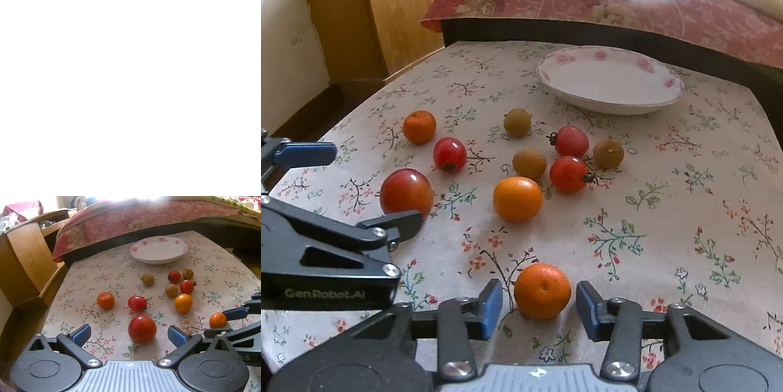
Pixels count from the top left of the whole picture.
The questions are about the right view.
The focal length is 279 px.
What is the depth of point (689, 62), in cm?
35.3
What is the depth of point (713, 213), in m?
0.20
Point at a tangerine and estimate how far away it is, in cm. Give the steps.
Pixel: (542, 291)
Edge pixels: (514, 287), (571, 295)
Size in pixels = √((571 - 514)² + (295 - 287)²) = 58 px
True size ≈ 3.2 cm
Distance = focal length × true size / size in pixels = 279 × 3.2 / 58 = 15.4 cm
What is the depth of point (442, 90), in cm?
33.5
